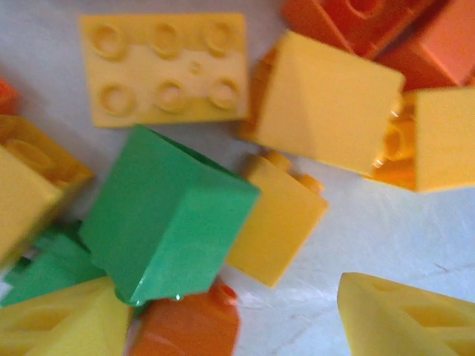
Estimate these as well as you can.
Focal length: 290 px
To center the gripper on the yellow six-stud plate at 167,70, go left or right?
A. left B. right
A.
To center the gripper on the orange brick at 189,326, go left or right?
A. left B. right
A.
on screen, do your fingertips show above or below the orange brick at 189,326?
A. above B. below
A.
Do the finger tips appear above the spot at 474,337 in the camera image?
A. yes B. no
A.
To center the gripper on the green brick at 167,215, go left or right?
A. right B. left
B.
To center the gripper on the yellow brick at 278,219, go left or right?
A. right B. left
A.
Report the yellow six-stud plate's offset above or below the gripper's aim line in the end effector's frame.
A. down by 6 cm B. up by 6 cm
B.
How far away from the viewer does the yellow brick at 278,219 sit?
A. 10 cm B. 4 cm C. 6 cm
A.
